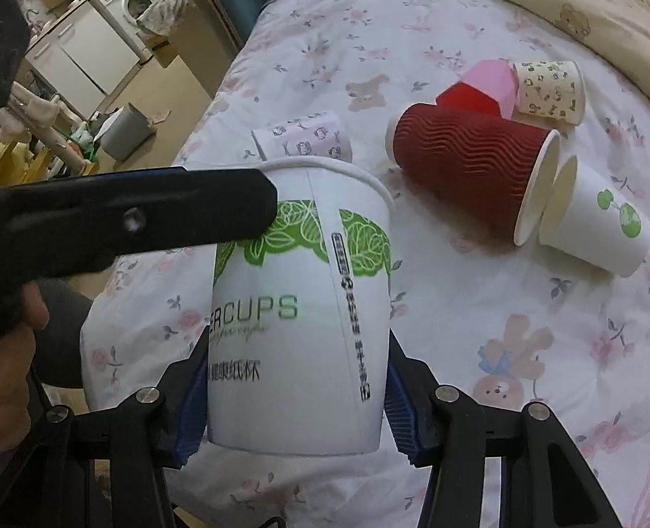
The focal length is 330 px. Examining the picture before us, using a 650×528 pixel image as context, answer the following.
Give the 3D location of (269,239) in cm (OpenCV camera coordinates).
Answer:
(-1.5, -0.6, 8.4)

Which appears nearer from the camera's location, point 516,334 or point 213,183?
point 213,183

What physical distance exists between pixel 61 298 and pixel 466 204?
1.322ft

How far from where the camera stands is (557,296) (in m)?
0.193

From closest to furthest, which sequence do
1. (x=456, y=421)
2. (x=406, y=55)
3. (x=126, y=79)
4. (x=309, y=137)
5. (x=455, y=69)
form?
(x=456, y=421), (x=309, y=137), (x=455, y=69), (x=406, y=55), (x=126, y=79)

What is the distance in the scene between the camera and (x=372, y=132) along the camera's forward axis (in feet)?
0.987

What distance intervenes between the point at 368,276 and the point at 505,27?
49.1 cm

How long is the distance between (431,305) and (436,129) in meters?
0.124

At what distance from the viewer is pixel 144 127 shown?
4.218ft

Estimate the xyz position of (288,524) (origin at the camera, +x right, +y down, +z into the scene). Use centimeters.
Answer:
(-1.9, 17.6, 16.7)

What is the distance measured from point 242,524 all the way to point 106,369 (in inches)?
7.07

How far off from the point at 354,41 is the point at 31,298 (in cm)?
46.5

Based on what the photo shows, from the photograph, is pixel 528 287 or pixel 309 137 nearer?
pixel 528 287

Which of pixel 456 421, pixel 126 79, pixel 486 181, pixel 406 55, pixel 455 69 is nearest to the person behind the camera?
pixel 456 421

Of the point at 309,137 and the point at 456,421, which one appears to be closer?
the point at 456,421

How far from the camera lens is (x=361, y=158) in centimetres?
28.9

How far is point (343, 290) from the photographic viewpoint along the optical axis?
8.4 centimetres

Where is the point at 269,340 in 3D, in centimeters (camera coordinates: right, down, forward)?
(-1.4, 1.9, 7.9)

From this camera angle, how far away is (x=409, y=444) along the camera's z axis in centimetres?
7.4

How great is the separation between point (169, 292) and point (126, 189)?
0.770 ft

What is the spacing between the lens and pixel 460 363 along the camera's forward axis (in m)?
0.196

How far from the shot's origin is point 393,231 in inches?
10.03

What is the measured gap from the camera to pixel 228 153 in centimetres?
33.7
